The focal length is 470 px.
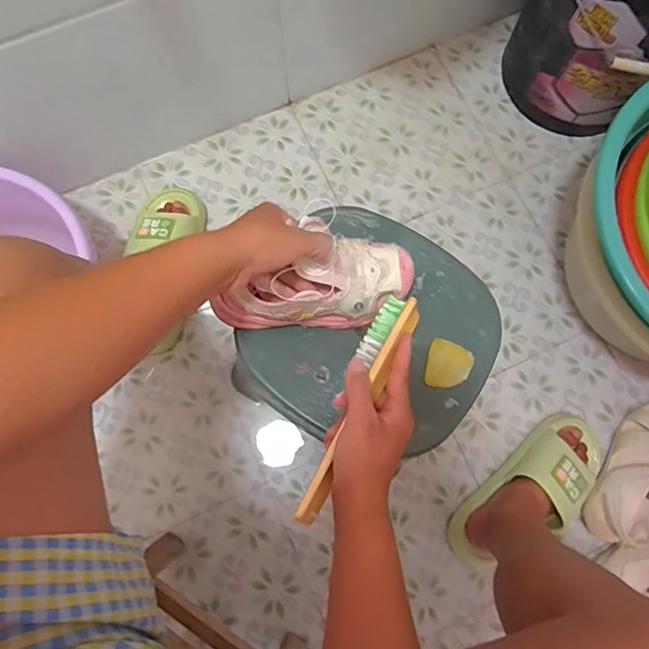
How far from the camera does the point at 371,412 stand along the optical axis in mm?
373

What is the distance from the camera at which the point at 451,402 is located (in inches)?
19.25

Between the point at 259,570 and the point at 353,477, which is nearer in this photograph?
the point at 353,477

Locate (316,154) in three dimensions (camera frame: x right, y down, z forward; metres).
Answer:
(-0.014, -0.310, 0.859)

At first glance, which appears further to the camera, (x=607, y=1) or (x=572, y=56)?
(x=572, y=56)

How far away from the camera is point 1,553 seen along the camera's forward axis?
315 millimetres

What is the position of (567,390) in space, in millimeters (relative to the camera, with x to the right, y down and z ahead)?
(406, 111, 784)

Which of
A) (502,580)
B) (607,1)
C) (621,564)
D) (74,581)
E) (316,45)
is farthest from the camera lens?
(316,45)

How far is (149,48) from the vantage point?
667mm

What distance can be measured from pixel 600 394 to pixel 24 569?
0.82 metres

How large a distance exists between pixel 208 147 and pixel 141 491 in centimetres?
61.1

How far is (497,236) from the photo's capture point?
836 mm

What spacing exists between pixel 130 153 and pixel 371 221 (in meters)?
0.55

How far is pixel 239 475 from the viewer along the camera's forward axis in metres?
0.75

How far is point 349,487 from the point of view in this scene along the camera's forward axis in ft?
1.18

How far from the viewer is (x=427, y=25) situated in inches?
33.56

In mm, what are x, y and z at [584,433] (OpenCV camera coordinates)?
(409, 172, 737)

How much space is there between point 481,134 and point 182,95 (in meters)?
0.54

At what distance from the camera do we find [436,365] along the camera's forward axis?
19.73 inches

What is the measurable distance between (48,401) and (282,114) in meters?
0.76

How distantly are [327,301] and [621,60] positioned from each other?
61.5cm

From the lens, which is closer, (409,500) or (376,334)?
(376,334)

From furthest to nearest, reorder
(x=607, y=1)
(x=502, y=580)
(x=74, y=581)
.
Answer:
(x=607, y=1) > (x=502, y=580) > (x=74, y=581)
